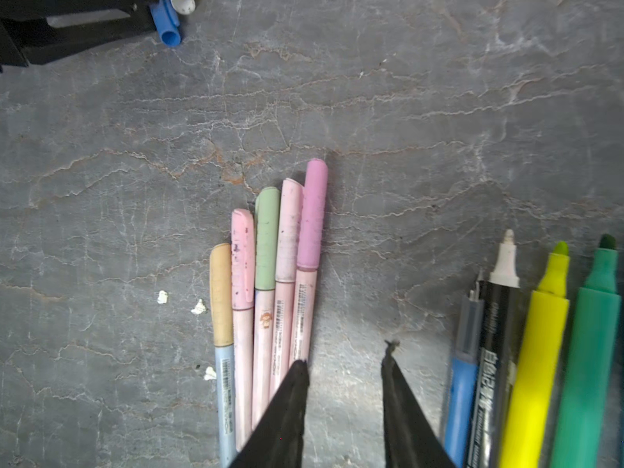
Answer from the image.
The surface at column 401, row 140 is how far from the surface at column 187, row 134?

0.149 m.

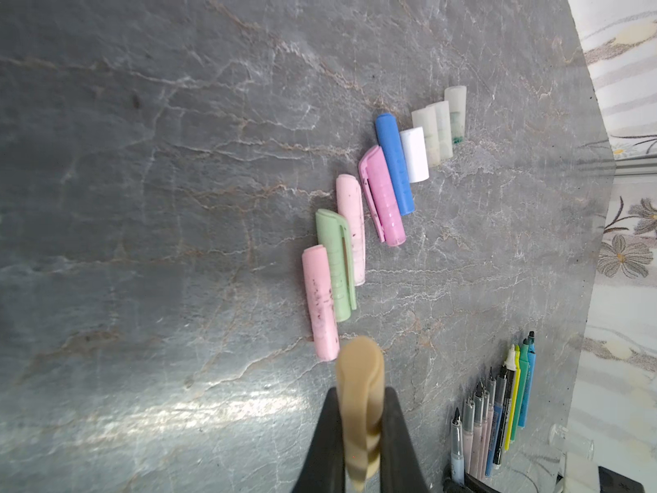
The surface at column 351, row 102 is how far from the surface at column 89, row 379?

0.160 m.

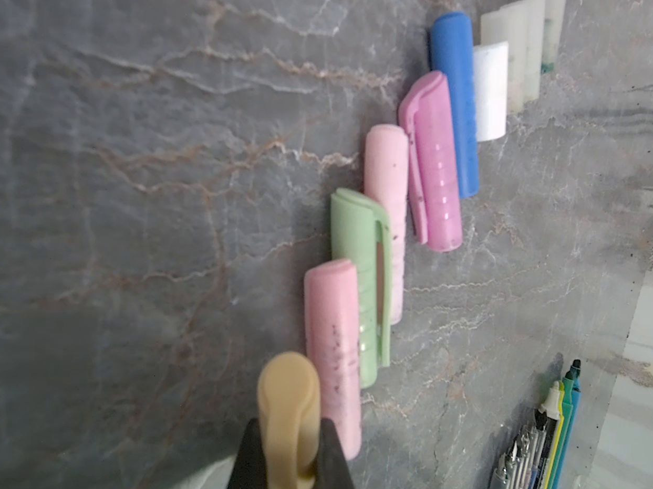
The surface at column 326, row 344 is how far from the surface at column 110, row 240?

0.058 m.

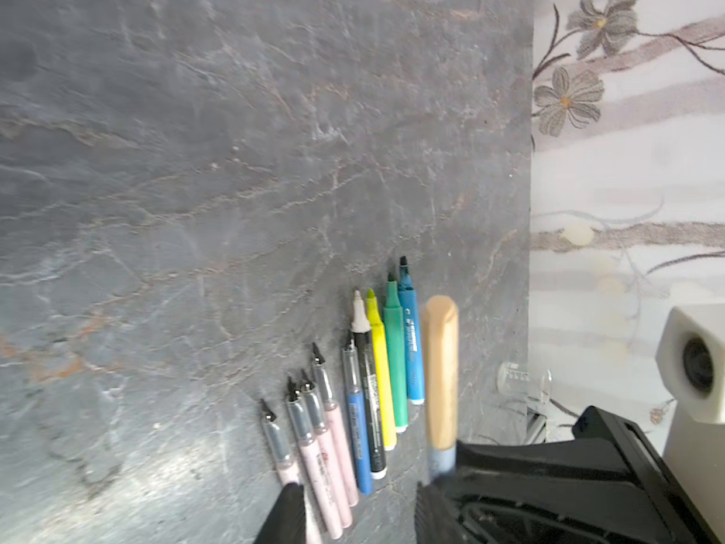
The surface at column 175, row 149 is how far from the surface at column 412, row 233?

0.209 m.

